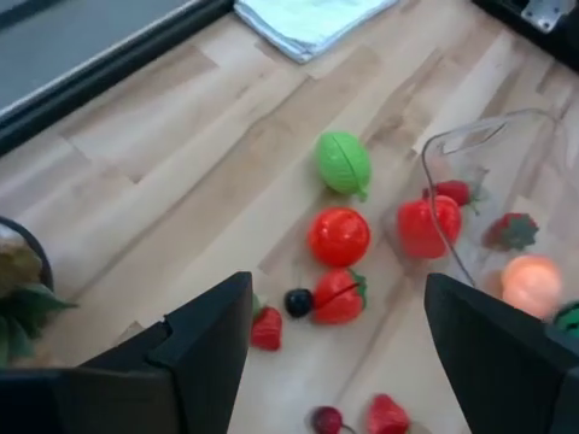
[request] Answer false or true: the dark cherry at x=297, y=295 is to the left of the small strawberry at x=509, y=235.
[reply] True.
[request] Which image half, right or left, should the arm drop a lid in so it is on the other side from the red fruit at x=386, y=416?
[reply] Left.
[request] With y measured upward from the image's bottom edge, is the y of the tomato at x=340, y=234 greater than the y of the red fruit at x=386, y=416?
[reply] Yes.
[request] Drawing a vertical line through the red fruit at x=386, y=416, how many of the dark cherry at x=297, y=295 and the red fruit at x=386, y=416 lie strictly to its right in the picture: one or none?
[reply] None.
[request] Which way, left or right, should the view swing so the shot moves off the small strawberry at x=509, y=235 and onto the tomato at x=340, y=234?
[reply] Left.
